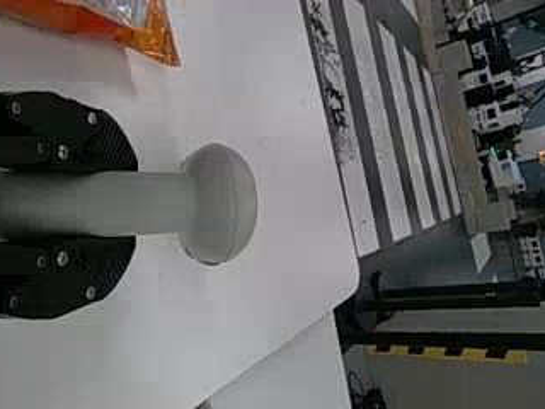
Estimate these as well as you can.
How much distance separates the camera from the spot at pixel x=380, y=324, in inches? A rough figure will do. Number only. 95
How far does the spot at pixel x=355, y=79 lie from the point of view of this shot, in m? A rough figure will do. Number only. 3.01
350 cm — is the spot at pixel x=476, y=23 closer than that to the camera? no
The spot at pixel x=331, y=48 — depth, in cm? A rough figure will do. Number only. 272
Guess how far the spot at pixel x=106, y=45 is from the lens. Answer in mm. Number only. 282
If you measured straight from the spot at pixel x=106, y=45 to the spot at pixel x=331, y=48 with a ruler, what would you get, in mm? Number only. 2702
